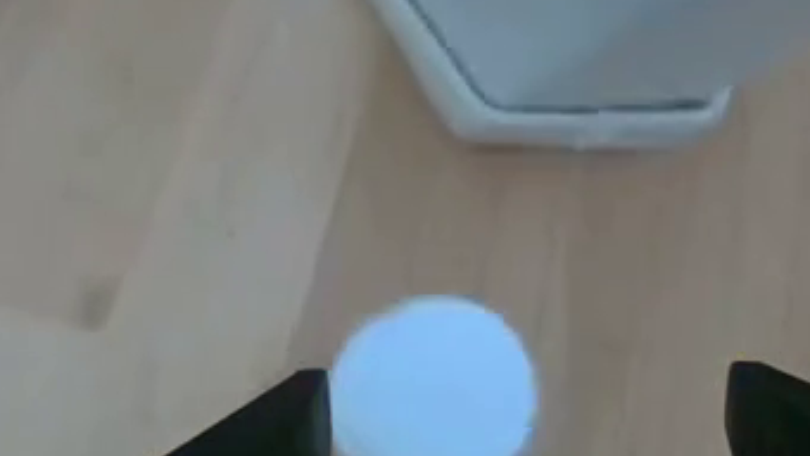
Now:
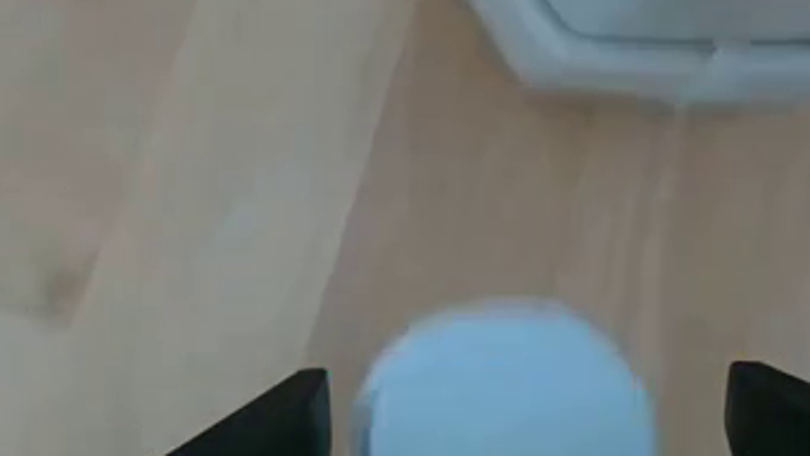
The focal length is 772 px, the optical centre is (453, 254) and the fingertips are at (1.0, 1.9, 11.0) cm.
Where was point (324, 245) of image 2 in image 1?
[301, 268]
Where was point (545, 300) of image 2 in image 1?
[476, 307]
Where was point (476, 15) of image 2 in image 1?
[418, 83]
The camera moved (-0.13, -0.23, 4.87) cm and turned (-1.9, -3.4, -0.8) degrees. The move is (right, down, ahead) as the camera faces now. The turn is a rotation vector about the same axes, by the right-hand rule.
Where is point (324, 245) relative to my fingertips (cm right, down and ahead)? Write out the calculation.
In image 1: (301, 268)
Lens distortion: small
With the camera's turn undone = (301, 268) rotated by (1.9, 3.4, 0.8) degrees = (348, 241)
Disparity in x = 348 - 324 = 24 px
Pixels from centre = 348 - 453 = -105 px
Depth = (focal length * move right - pixels from centre * move ahead) / disparity = (772 * (-0.13) - (-105) * 4.87) / 24 = (-100.36 - (-511.35)) / 24 = 410.99 / 24 = 17.1 cm
Right of the camera = (x - centre x) * depth / focal length = (324 - 453) * 17.1 / 772 = -2.9 cm
Down from the camera = (y - centre y) * depth / focal length = (245 - 254) * 17.1 / 772 = -0.2 cm
From the fingertips = (right, down, depth) - fingertips = (-2.9, -0.2, 17.1) - (1.0, 1.9, 11.0) = (-3.9, -2.1, 6.1) cm
Would closing now pinch that exact spot? no
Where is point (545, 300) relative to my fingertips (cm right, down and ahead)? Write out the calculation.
In image 1: (476, 307)
Lens distortion: small
With the camera's turn undone = (476, 307) rotated by (1.9, 3.4, 0.8) degrees = (521, 282)
Disparity in x = 521 - 545 = -24 px
Pixels from centre = 521 - 453 = 68 px
Depth = (focal length * move right - pixels from centre * move ahead) / disparity = (772 * (-0.13) - 68 * 4.87) / (-24) = (-100.36 - 331.16) / (-24) = -431.52 / (-24) = 18.0 cm
Right of the camera = (x - centre x) * depth / focal length = (545 - 453) * 18.0 / 772 = 2.1 cm
Down from the camera = (y - centre y) * depth / focal length = (300 - 254) * 18.0 / 772 = 1.1 cm
From the fingertips = (right, down, depth) - fingertips = (2.1, 1.1, 18.0) - (1.0, 1.9, 11.0) = (1.1, -0.8, 7.0) cm
Would closing now pinch that exact spot? no
